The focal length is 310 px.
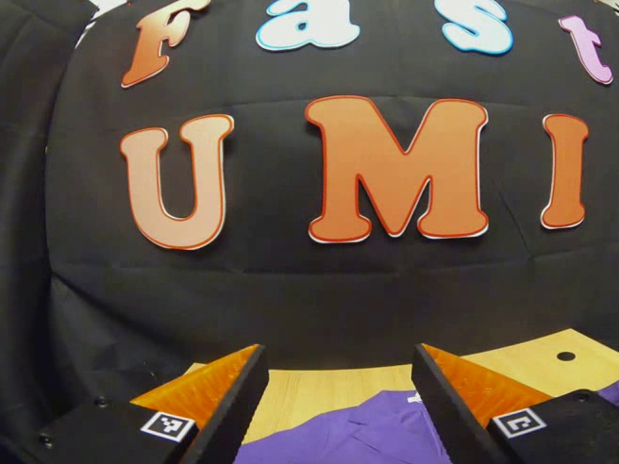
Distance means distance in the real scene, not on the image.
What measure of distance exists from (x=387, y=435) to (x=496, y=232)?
57.2cm

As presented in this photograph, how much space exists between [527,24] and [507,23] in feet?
0.29

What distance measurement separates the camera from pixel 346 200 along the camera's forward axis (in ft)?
2.06

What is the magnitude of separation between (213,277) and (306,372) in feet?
1.26

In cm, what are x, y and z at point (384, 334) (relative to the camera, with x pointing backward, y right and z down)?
(-71.7, 18.7, 30.1)

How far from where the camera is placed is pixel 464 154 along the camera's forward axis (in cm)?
57.6

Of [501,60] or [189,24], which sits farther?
[189,24]

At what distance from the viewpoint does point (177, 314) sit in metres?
0.76

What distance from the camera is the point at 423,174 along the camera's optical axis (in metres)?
0.59

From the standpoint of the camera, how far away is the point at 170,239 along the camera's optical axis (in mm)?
715

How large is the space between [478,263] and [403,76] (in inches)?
21.07

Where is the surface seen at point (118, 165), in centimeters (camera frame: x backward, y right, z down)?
(-70.6, -54.2, -20.2)

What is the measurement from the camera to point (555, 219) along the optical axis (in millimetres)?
594

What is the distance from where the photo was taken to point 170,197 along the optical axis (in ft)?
2.29

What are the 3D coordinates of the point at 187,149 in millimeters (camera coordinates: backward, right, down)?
(-672, -303, -224)

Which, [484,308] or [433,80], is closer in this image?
[433,80]

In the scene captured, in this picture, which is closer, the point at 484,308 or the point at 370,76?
the point at 370,76

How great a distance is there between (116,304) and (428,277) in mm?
900

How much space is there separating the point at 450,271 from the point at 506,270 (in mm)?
162

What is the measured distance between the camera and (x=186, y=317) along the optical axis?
75.8 cm

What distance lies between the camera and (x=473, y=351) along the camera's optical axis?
714mm
